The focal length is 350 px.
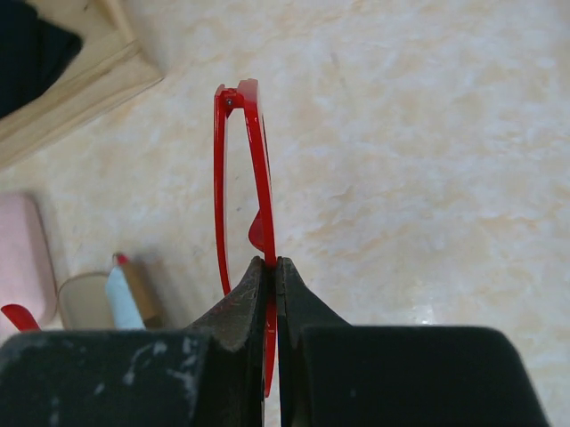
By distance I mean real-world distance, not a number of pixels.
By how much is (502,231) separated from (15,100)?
55.1 centimetres

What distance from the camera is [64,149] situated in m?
0.425

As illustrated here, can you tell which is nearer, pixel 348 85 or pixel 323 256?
pixel 323 256

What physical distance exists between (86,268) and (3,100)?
0.723 feet

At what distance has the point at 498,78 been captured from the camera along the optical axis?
0.357 m

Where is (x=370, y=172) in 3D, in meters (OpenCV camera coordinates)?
(0.088, -0.046, 0.358)

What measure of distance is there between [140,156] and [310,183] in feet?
0.665

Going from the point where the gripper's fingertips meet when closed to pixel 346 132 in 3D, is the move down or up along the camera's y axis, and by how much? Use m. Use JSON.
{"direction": "up", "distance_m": 0.110}

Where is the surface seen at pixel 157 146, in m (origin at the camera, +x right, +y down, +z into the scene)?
(-0.149, -0.082, 0.405)

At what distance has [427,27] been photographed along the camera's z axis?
0.381m

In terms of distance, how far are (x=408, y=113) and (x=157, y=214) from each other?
29.2cm

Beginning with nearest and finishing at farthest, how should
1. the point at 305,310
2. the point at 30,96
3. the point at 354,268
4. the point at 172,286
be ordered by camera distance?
the point at 305,310, the point at 354,268, the point at 172,286, the point at 30,96

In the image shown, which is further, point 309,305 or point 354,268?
point 354,268

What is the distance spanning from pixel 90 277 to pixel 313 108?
0.979ft

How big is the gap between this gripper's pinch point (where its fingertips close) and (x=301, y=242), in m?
0.207

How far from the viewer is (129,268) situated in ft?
1.077

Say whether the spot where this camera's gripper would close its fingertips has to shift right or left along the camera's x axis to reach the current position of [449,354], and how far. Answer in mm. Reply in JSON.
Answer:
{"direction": "right", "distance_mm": 19}

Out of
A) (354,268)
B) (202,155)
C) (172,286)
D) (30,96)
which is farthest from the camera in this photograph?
(30,96)

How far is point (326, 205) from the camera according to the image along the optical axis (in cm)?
35.9

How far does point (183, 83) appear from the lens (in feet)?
1.366

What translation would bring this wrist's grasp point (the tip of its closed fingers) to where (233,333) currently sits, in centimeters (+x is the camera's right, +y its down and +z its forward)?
(-0.7, 0.4, -7.7)

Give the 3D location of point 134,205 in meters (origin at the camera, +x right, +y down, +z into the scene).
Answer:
(-0.171, -0.012, 0.394)

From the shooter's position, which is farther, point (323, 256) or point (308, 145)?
point (308, 145)

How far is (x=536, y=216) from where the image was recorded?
1.064 feet

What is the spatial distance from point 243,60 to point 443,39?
0.732 feet

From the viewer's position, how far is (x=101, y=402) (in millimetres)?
30

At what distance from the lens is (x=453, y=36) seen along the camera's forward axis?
37.4cm
